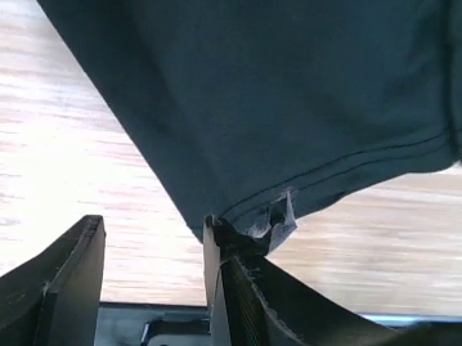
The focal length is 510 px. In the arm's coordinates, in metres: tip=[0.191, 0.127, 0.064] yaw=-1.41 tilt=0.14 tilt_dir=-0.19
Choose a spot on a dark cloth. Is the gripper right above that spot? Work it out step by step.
Dark cloth: at (304, 30)
Spot straight below the gripper: (147, 123)
Gap right in the picture ≈ 0.051 m
Gap up in the picture ≈ 0.037 m
Picture right, in the arm's axes = (cos(yaw), sin(yaw)) = (cos(-1.41), sin(-1.41)) = (0.160, -0.987)
Picture up, in the arm's axes = (-sin(yaw), cos(yaw)) = (0.987, 0.160)
Move = gap right × picture right + gap up × picture up = 0.051 × (0.160, -0.987) + 0.037 × (0.987, 0.160) = (0.045, -0.044) m
New position = tip + move = (0.191, 0.127) + (0.045, -0.044) = (0.236, 0.083) m
Distance to move = √(0.045² + (-0.044)²) = 0.063 m
Lined up (within 0.02 m)? 0.063 ≥ 0.02, so no
